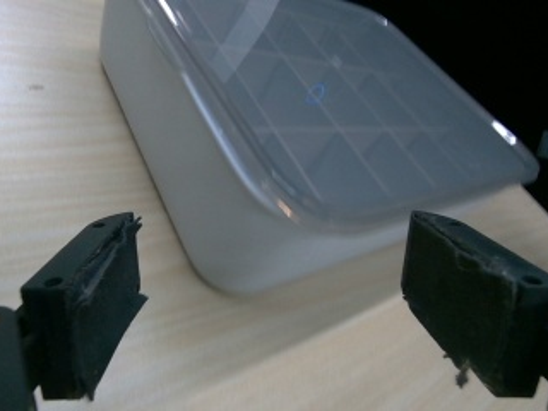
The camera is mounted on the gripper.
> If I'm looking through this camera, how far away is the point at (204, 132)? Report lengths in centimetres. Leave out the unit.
16.4
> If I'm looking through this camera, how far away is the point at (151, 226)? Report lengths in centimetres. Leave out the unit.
20.6
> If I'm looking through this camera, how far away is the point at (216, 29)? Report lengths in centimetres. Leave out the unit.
26.5
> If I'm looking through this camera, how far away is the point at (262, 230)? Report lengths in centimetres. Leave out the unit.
15.7
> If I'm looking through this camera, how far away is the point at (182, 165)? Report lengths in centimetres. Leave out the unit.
18.6
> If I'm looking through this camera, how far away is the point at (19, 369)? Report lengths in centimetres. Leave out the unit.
4.8
